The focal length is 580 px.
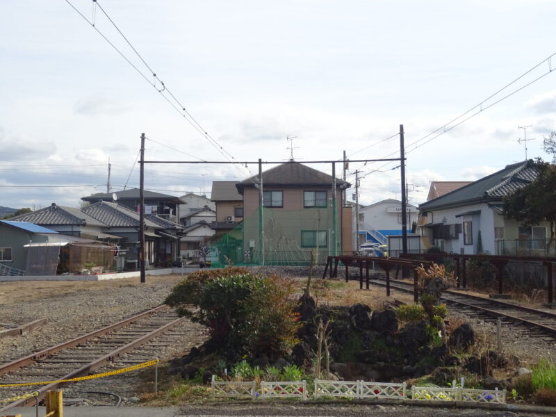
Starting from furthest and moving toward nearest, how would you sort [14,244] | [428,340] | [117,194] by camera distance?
1. [117,194]
2. [14,244]
3. [428,340]

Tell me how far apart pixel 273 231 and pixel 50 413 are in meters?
35.6

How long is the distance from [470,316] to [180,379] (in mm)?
9244

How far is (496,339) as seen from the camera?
11047mm

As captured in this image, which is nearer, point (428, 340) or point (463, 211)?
point (428, 340)

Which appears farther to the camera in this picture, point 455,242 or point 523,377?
point 455,242

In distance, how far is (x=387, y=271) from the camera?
18.2 metres

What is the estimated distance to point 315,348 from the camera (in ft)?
33.0

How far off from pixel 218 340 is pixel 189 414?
3229mm

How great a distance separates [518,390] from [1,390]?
24.2ft

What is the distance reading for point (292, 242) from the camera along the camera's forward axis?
4081 cm

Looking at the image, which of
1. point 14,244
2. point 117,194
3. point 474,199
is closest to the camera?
point 474,199

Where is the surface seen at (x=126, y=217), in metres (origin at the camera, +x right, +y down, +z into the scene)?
(-12.55, 0.78, 48.31)

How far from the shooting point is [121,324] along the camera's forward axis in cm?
1509

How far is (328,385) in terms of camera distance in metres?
7.52

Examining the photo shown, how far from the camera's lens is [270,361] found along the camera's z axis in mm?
9297

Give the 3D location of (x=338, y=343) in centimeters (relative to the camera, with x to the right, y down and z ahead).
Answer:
(110, 247, 1063)

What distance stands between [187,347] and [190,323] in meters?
3.64

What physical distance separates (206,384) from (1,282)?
26.9 meters

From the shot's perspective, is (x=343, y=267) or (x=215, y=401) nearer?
(x=215, y=401)

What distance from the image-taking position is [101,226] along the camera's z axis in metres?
46.3

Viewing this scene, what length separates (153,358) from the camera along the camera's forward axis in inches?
436

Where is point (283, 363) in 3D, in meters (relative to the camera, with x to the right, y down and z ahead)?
(0.08, 2.41, 9.03)
